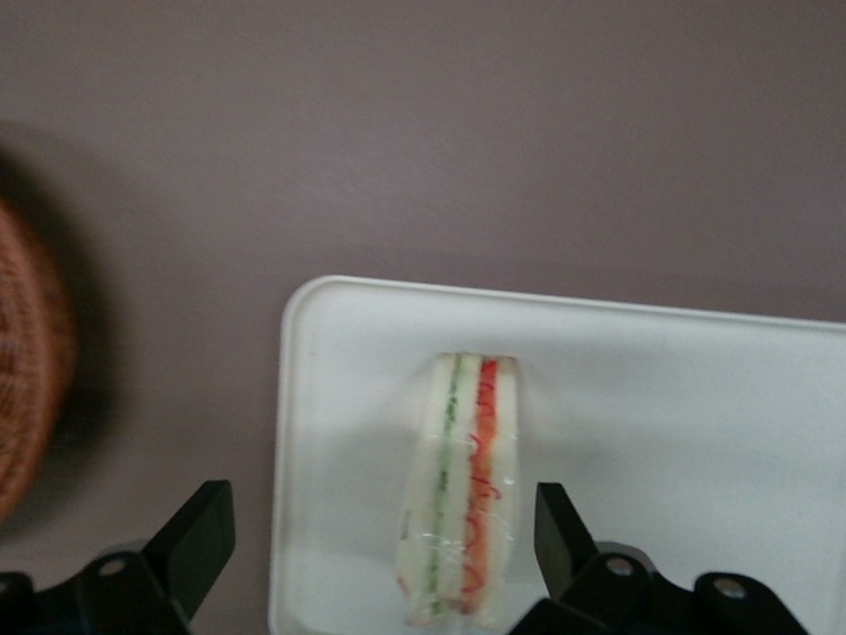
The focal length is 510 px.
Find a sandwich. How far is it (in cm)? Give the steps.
Pixel: (463, 503)
Edges: (407, 483), (519, 499)
Size in pixels = √((519 - 407)² + (499 - 483)²) = 113 px
Actual size ≈ 6.0 cm
Depth = focal length × actual size / size in pixels = 510 × 6.0 / 113 = 27.1 cm
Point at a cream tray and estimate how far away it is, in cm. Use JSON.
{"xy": [688, 398], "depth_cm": 31.4}
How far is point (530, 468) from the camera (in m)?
0.327
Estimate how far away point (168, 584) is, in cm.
11.3
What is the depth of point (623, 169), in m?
0.301
